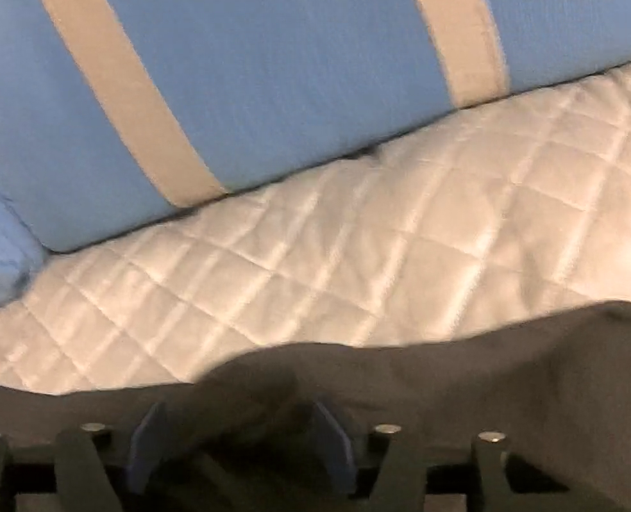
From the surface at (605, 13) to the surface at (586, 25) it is 19 millimeters.
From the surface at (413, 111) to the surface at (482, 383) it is 198 millimeters.
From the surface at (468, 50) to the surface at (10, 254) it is 417 millimeters.
